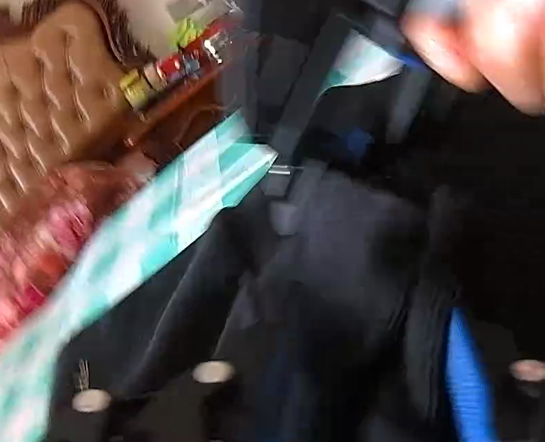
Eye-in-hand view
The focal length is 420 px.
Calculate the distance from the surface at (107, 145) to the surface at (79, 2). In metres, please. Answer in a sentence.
The distance is about 0.53 meters.
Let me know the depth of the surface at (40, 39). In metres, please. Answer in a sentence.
The surface at (40, 39) sits about 1.24 meters away.
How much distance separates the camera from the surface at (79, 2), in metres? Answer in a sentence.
I'd estimate 1.22 meters.
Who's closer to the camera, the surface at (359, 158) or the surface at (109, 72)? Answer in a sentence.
It looks like the surface at (359, 158) is nearer.
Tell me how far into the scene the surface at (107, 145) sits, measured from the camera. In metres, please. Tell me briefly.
Maybe 1.47 meters.
